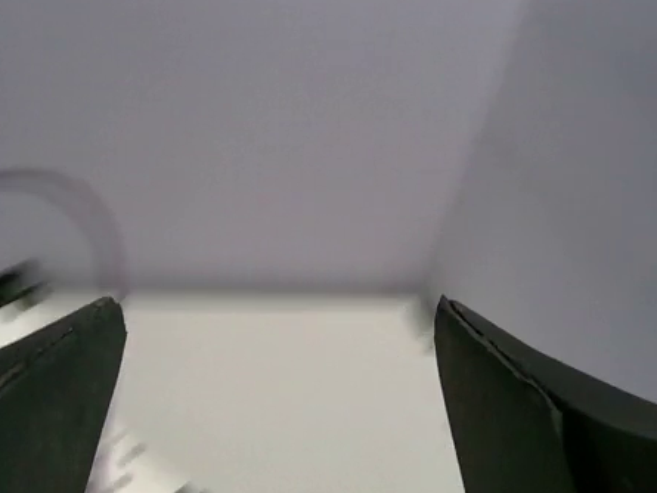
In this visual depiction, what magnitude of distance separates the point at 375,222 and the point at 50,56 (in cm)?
58.1

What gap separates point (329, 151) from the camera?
0.941 meters

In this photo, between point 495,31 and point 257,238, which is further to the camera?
point 257,238

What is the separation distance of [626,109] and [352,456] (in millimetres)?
536

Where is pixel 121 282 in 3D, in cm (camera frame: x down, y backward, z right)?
(6.3, -98.8, -35.9)

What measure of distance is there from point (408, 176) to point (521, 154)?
21.2cm

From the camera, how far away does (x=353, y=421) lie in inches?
31.75

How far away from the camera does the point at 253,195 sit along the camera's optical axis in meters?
0.956

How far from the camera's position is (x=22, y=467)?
93mm

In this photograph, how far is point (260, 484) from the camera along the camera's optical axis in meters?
0.702

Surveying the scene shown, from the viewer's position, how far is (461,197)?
1020 mm

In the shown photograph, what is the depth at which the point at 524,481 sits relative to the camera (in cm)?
9.1

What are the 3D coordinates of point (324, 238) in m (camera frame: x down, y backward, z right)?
(-0.015, -1.041, -0.009)

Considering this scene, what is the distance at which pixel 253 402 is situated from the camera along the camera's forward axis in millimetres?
801

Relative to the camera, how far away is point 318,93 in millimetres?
878

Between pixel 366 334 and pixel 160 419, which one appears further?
pixel 366 334

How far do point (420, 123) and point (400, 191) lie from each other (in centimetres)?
12.8

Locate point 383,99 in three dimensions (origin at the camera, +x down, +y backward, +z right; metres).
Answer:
(-0.230, -0.909, 0.085)

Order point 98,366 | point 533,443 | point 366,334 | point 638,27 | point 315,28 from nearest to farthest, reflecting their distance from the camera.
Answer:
1. point 533,443
2. point 98,366
3. point 638,27
4. point 315,28
5. point 366,334

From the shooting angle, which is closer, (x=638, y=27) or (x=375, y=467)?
(x=638, y=27)

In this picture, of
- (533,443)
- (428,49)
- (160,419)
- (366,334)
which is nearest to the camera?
(533,443)

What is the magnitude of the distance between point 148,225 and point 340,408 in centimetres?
42.8

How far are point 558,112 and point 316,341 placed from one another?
1.583 feet
